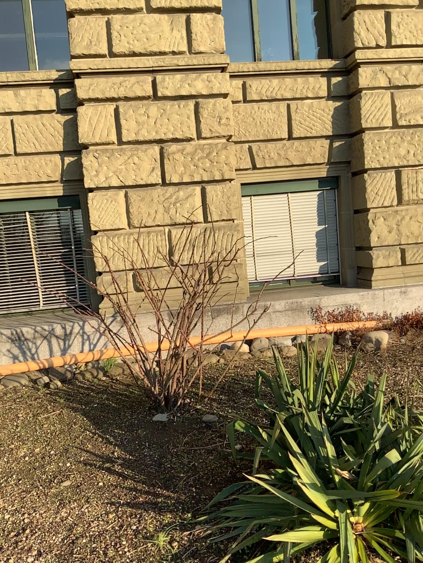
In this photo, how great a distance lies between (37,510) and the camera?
2549 mm

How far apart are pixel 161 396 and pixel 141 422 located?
0.33 m

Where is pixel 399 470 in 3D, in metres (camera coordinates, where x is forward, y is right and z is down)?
(1.90, 0.76, 0.79)

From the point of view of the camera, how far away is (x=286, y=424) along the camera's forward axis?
2.50m

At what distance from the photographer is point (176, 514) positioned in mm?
2422

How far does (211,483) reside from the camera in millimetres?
2705

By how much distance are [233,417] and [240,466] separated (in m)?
0.68

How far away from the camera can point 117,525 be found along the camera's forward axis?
238 centimetres

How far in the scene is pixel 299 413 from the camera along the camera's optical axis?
2.41 m

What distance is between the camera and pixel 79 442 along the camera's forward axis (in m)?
3.34

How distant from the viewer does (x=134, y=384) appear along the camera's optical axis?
4.50 metres

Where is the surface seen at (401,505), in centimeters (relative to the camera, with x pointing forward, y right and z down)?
(186, 76, 92)

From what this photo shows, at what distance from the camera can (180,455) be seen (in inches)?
120

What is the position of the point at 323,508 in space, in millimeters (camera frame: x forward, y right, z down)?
(2037, 494, 1016)
